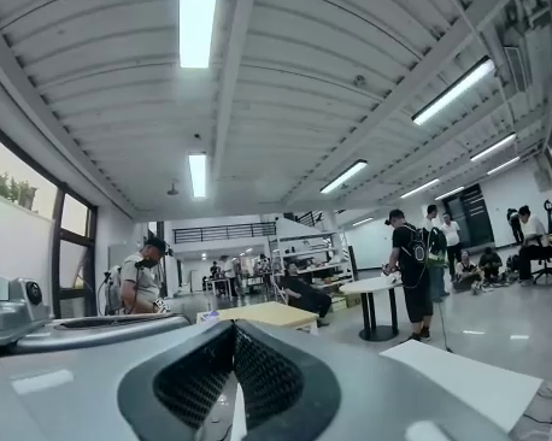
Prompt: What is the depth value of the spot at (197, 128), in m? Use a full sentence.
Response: The estimated depth of the spot at (197, 128) from the camera is 1.72 m.

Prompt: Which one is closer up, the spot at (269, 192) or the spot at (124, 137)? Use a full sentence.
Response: Weighing the spot at (269, 192) against the spot at (124, 137) for camera distance, the nearer is the spot at (124, 137).

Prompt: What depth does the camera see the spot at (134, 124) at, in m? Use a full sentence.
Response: The photo places the spot at (134, 124) at a depth of 1.36 m.

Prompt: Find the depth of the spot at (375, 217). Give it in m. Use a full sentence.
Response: The camera depth at the spot at (375, 217) is 4.28 m.

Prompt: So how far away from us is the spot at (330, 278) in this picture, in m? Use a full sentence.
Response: By my estimate, the spot at (330, 278) is 3.84 m from the camera.

